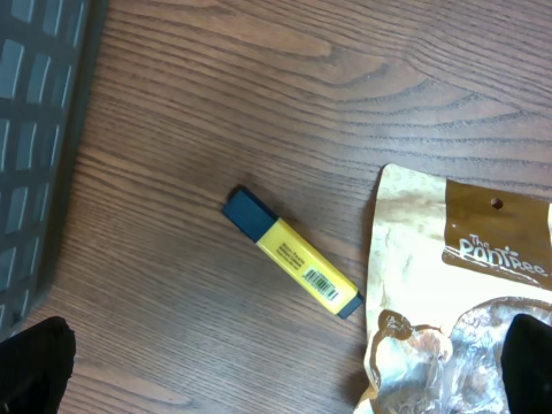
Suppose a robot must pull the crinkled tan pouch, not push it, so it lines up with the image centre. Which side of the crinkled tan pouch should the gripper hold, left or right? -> left
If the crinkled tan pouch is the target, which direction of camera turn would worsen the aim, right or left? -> left
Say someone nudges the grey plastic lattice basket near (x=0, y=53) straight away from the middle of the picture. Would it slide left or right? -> left
